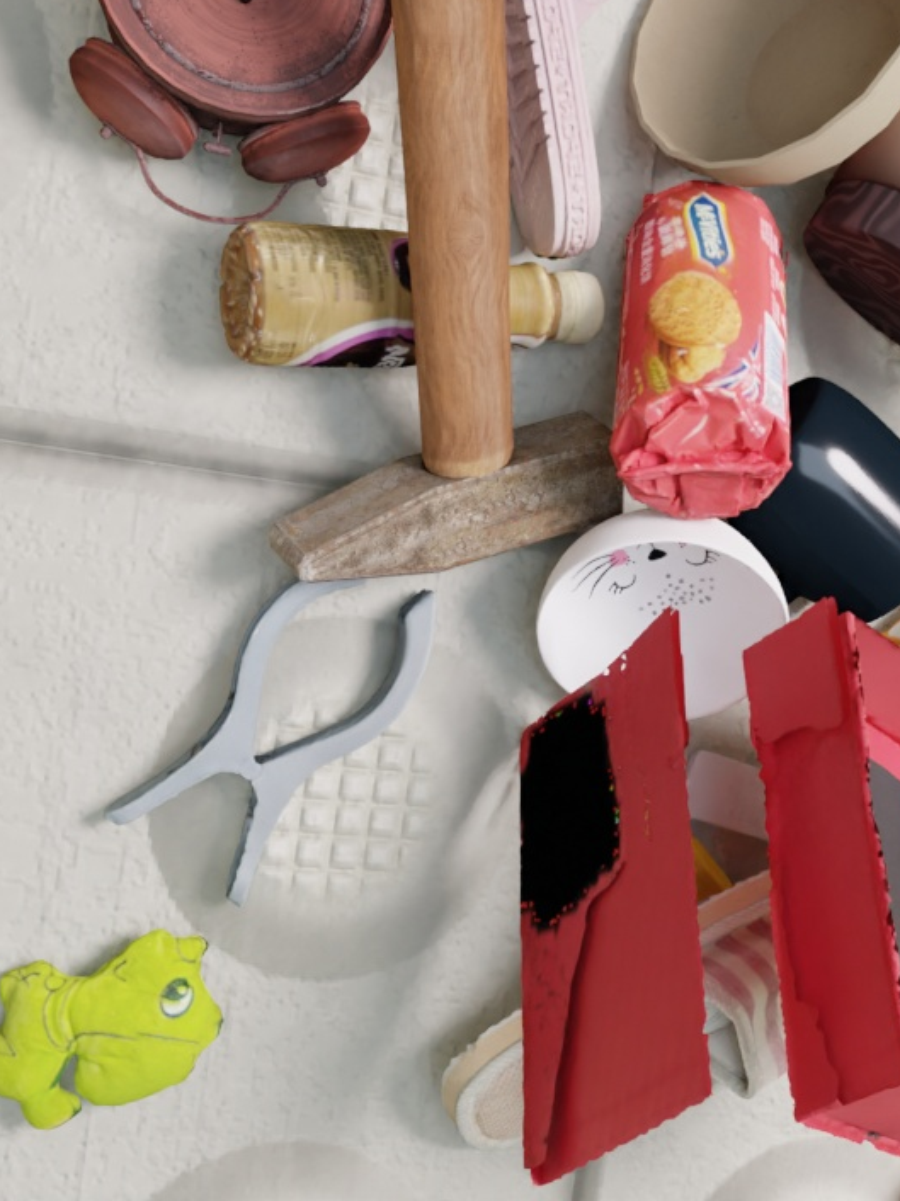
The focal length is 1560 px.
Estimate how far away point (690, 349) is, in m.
0.653
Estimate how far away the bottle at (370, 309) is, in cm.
68.3
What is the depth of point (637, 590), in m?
0.694
